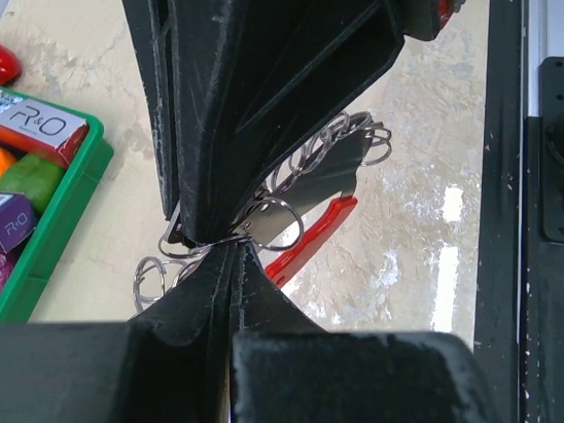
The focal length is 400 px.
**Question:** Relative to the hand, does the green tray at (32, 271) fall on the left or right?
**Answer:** left

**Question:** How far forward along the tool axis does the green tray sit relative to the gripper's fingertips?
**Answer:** 5.1 inches

